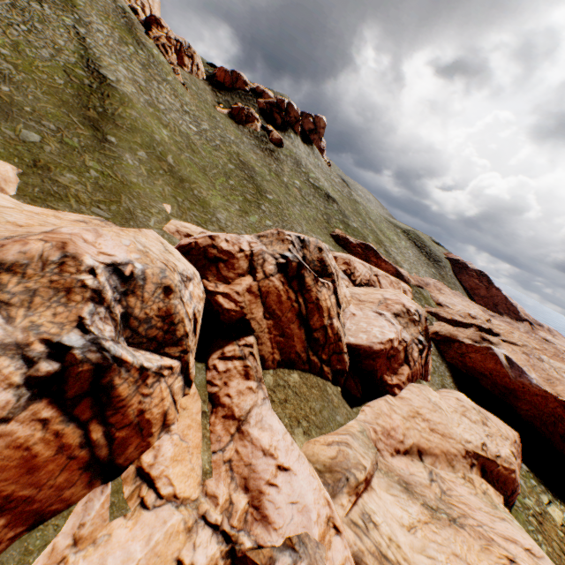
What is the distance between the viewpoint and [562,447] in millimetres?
37906

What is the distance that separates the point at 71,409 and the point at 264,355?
488 inches

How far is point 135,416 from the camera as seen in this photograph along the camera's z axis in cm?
1188

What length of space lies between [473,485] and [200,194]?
3601 cm

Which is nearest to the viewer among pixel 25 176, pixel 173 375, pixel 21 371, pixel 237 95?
pixel 21 371

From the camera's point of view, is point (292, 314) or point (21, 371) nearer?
point (21, 371)

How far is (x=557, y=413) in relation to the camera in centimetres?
3662

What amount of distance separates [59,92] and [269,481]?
35.9 metres

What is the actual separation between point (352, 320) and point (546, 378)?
3541 cm

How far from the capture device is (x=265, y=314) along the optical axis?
20.9 meters

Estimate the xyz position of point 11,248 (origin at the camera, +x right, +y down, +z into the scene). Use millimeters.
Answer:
(-10060, -1260, 10469)

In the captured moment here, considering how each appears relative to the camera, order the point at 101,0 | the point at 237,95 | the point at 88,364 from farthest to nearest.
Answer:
the point at 237,95, the point at 101,0, the point at 88,364

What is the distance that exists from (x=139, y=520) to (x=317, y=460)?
31.6 ft

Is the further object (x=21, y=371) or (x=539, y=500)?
(x=539, y=500)

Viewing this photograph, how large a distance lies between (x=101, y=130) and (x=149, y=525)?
30.6m

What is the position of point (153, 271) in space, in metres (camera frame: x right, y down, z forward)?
(-6.08, -0.52, 13.27)

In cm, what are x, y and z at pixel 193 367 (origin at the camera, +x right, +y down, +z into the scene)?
(-497, 477, 1583)

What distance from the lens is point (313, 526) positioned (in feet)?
43.2

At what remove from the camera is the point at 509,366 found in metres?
37.9

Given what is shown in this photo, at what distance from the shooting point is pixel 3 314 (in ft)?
29.8

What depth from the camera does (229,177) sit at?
3894 centimetres

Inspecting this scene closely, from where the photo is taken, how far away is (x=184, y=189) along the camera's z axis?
97.2 ft

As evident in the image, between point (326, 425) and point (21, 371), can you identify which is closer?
point (21, 371)
